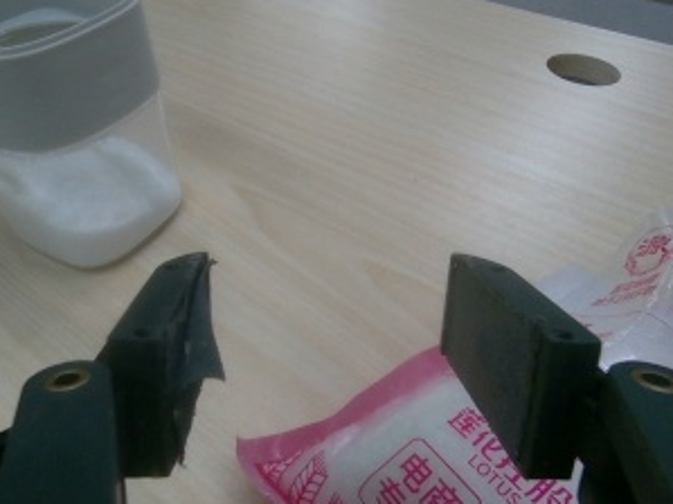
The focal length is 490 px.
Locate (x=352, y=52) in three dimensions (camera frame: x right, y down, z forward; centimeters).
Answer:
(1.1, -15.4, 38.1)

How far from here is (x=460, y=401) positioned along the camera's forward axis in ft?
0.459

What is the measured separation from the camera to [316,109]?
0.321 m

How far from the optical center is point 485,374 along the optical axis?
8.8 centimetres

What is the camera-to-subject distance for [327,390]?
0.605ft

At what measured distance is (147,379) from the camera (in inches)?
2.55

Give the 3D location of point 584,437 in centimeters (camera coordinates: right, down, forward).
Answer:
(3.5, 2.6, 7.3)

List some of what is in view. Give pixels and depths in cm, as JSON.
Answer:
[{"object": "pink sugar bag", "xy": [435, 457], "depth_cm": 12.9}]

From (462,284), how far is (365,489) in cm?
6.8

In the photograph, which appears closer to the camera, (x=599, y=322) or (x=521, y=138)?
(x=599, y=322)

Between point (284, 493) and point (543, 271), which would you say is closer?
point (284, 493)

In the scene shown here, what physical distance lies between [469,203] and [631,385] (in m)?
0.203

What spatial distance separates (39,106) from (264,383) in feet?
0.412

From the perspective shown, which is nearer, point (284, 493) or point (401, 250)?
point (284, 493)

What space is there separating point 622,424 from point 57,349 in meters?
0.192

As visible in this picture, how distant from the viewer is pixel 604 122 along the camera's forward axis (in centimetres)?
32.9

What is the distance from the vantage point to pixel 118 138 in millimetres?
186

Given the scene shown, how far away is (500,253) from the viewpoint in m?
0.241
